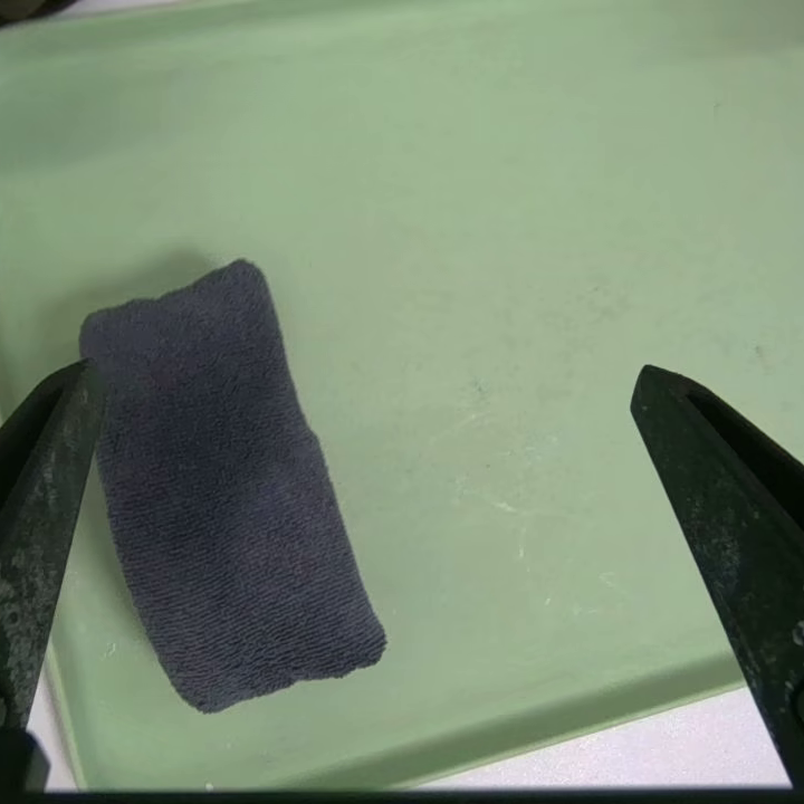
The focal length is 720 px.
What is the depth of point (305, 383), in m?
0.25
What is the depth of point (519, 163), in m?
0.26
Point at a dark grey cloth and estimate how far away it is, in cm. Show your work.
Position in the image: (225, 517)
Opposite edges: (151, 300), (282, 688)
Span in the image = sqrt((282 - 151)^2 + (688 - 300)^2) = 410 px
Physical span: about 11.5 cm
Distance from the camera = focal length * physical span / span in the image = 720 * 11.5 / 410 = 20.2 cm
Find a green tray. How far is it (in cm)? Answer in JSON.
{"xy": [552, 193], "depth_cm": 26.1}
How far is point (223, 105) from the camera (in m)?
0.25
